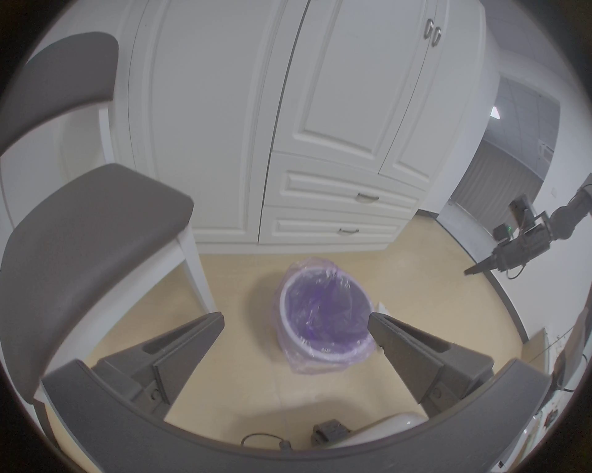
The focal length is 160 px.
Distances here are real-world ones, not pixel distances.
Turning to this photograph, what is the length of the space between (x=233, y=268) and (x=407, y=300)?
2.782 ft

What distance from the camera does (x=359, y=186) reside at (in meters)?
0.56

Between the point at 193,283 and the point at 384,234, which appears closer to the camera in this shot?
the point at 193,283

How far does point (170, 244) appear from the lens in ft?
0.59

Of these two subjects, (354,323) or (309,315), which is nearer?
(354,323)

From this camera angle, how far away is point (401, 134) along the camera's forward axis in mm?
435

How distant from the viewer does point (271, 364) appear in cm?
39.4

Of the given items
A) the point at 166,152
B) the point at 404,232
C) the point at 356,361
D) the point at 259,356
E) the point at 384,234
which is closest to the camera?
the point at 356,361

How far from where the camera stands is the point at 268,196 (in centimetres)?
50.4

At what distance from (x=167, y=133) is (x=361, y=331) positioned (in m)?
0.69

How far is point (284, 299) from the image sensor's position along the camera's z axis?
1.070ft

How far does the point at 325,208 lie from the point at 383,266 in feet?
1.75

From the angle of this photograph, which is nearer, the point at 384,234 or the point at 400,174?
the point at 400,174

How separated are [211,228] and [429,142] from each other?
92.0 cm

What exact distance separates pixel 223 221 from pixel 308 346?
1.522 ft

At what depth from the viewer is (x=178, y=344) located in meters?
0.05

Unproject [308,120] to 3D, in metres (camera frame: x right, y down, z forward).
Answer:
(0.034, -0.311, 0.369)

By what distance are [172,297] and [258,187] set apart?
0.49 meters

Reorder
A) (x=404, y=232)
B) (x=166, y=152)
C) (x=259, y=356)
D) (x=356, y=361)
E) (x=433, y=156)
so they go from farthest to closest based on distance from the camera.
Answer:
(x=404, y=232) → (x=433, y=156) → (x=259, y=356) → (x=166, y=152) → (x=356, y=361)

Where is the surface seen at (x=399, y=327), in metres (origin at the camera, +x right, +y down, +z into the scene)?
(0.052, 0.045, 0.065)

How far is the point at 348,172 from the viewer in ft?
1.66

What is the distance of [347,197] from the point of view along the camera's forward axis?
58.2 cm

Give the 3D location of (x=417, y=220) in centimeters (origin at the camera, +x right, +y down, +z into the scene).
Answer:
(140.7, -19.6, 158.3)
